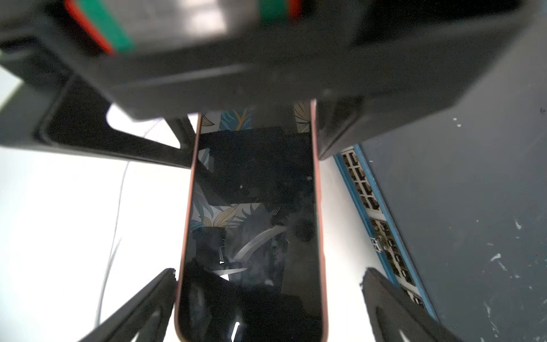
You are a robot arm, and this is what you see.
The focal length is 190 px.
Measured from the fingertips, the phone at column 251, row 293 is 1.1 centimeters away.
